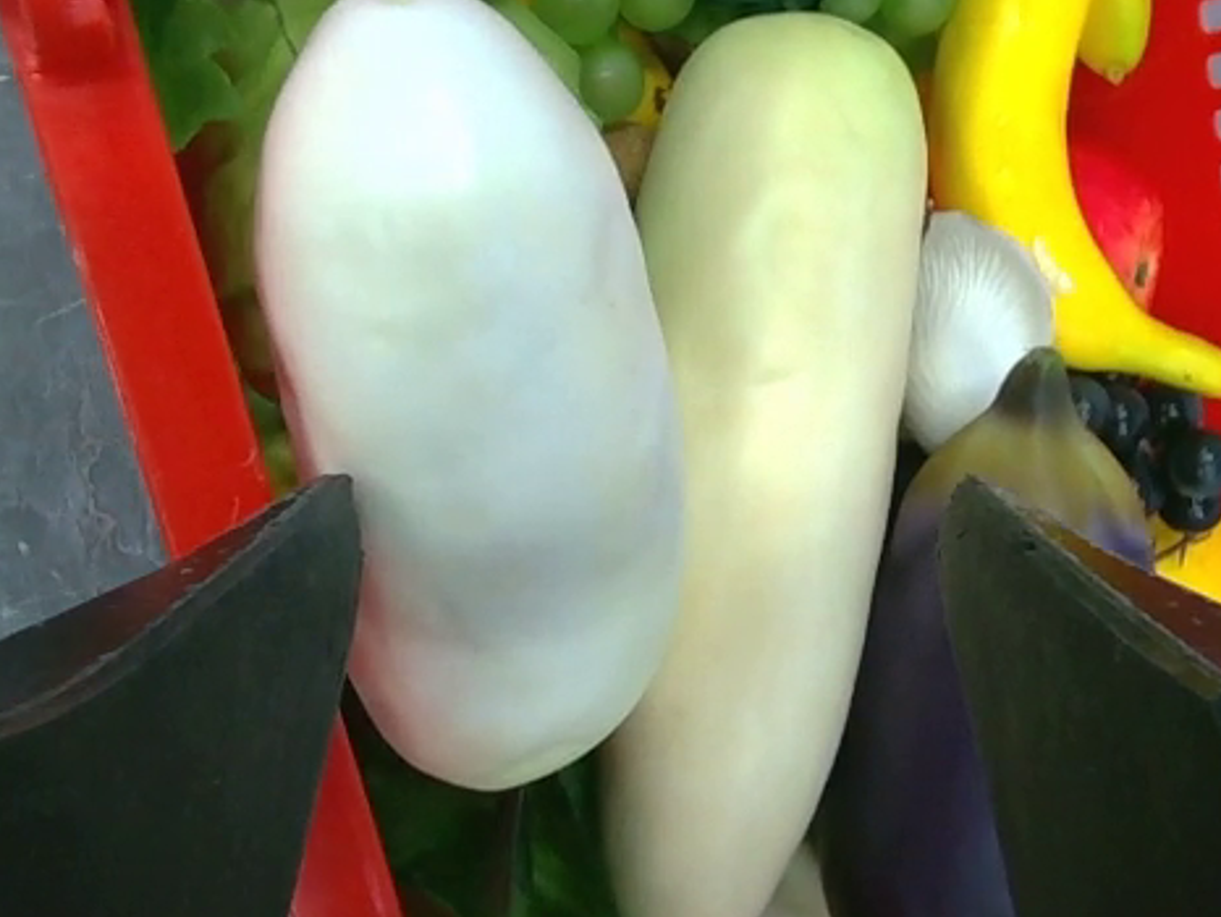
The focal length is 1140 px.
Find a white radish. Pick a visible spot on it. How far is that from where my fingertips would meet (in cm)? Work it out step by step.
Where the fingertips would meet: pixel (645, 493), depth ≈ 15.0 cm
White radish: pixel (465, 334), depth ≈ 14.1 cm
Ahead = object depth - fingertip depth = 14.1 - 15.0 = -0.9 cm
Right of the fingertips ≈ -2.2 cm
Down from the fingertips ≈ -2.1 cm
Distance = sqrt(ahead^2 + right^2 + down^2) = sqrt((-0.9)^2 + (-2.2)^2 + (-2.1)^2) = 3.2 cm
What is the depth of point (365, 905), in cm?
15.3
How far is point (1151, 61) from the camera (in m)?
0.334
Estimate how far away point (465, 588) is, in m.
0.154
